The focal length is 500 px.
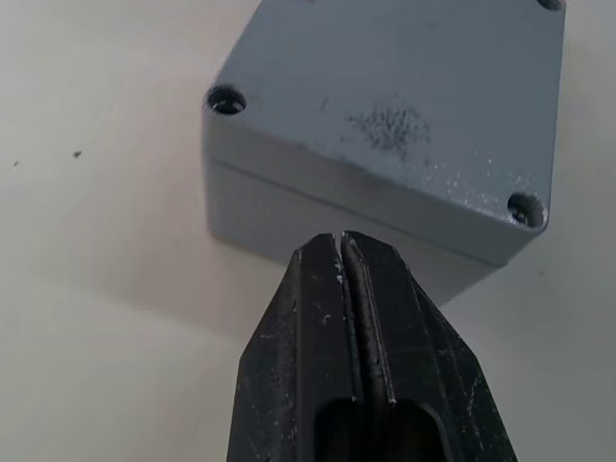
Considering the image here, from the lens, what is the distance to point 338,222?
0.114 meters

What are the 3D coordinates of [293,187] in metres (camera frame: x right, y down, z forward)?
(-0.003, -0.010, 0.107)

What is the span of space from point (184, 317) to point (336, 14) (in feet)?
0.281

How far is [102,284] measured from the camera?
0.132 metres

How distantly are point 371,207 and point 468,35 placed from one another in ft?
0.163

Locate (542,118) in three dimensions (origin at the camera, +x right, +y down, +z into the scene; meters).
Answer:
(0.052, -0.025, 0.110)

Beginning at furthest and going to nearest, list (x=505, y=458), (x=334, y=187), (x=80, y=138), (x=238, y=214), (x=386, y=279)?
(x=80, y=138)
(x=238, y=214)
(x=334, y=187)
(x=386, y=279)
(x=505, y=458)

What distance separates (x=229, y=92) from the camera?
0.323ft

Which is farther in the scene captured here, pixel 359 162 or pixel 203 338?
pixel 203 338

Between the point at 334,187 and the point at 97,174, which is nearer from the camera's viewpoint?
the point at 334,187

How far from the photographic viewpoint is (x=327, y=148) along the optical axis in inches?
3.73

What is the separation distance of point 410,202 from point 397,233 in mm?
13

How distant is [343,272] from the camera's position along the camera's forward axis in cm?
8.4

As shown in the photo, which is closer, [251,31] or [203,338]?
[251,31]

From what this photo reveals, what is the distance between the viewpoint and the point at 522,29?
0.122 metres

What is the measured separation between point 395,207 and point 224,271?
0.188ft

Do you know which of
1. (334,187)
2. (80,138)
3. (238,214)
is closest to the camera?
(334,187)

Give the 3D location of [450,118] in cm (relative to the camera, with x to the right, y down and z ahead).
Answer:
(3.0, -2.4, 10.3)

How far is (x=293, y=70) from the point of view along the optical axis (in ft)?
0.336

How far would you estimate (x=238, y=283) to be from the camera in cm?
13.9

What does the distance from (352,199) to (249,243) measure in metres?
0.042

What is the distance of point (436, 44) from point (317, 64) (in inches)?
1.18

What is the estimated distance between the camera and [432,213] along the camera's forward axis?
0.101 m
